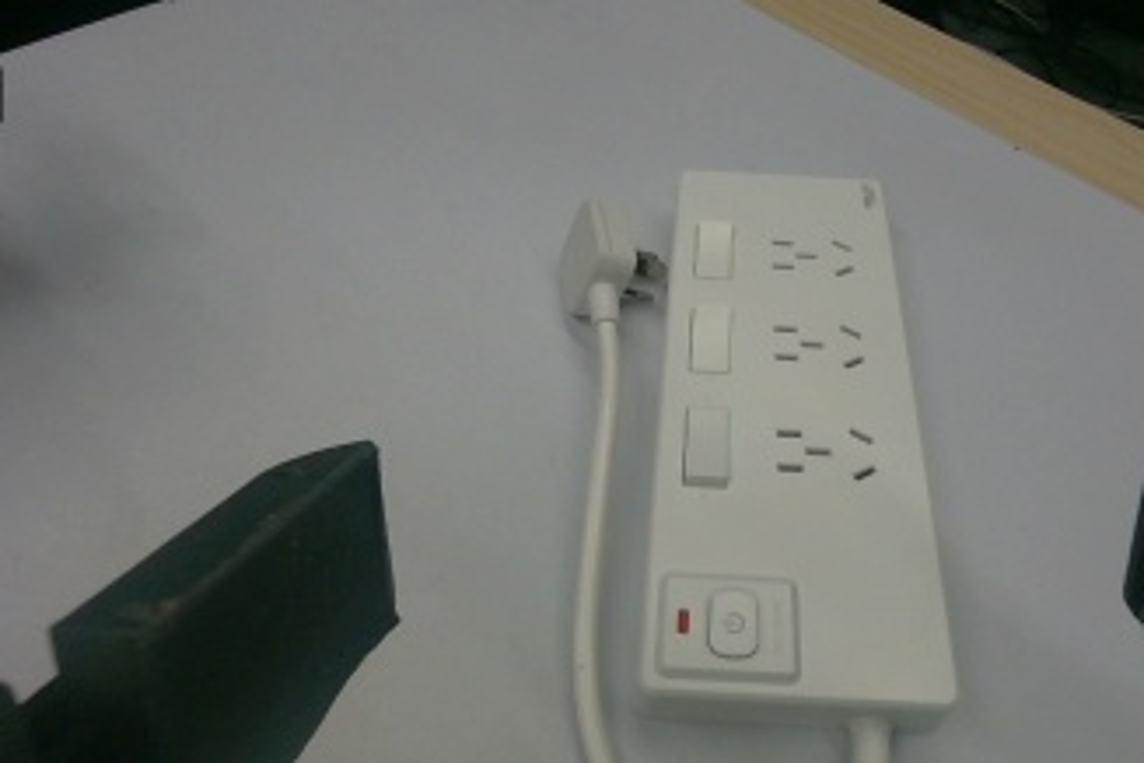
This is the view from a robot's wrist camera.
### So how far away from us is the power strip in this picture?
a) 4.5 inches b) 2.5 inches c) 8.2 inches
c) 8.2 inches

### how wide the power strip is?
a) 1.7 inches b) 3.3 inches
b) 3.3 inches

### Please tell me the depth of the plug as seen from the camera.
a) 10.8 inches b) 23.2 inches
a) 10.8 inches

